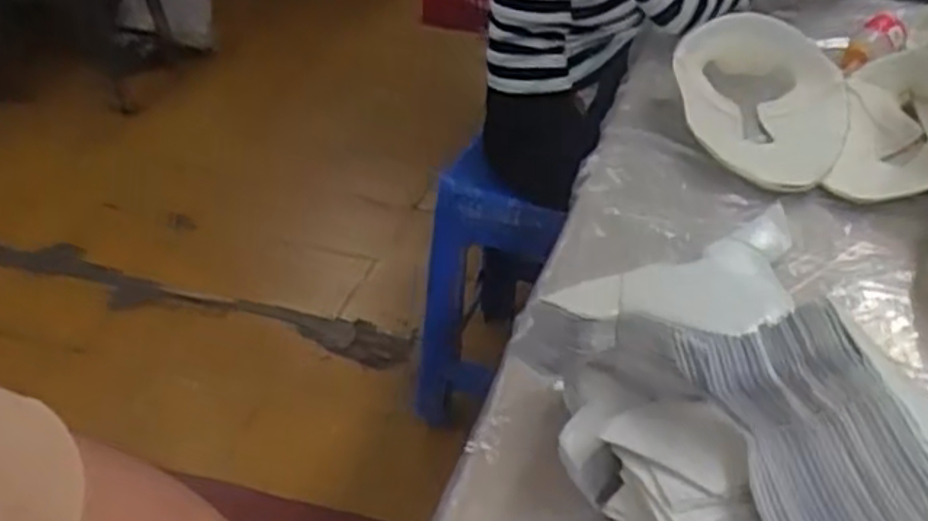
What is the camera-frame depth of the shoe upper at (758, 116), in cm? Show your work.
Edges: (759, 13), (761, 187)
Real size across the line of sight ≈ 17.3 cm
Apparent size = √((761 − 759)² + (187 − 13)²) = 174 px
Focal length ≈ 910 px
Distance from the camera = focal length × real size ÷ apparent size = 910 × 17.3 ÷ 174 = 90.5 cm
